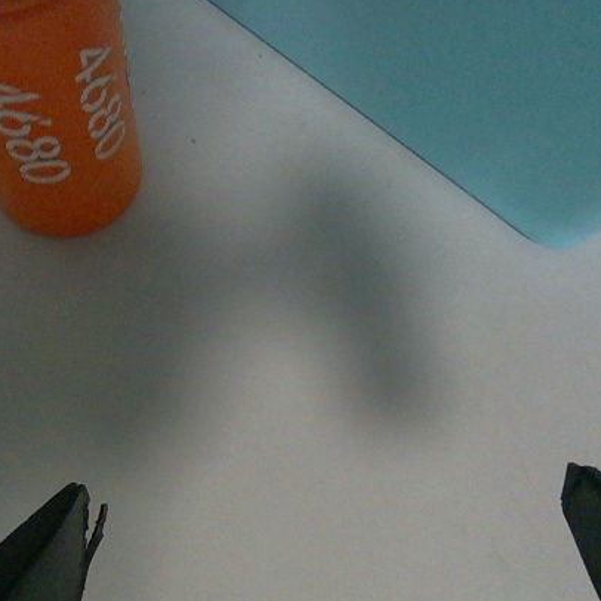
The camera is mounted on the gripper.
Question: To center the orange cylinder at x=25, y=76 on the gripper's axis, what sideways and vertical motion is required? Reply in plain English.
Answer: The in-plane displacement from the gripper axis to the orange cylinder at x=25, y=76 amounts to 5.3 centimetres to the left and 6.0 centimetres up.

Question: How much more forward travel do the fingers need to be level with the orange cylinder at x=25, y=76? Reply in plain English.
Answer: Measured along the approach axis, the fingertips are short of the orange cylinder at x=25, y=76 by 5.1 centimetres.

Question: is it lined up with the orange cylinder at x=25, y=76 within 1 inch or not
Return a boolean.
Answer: False

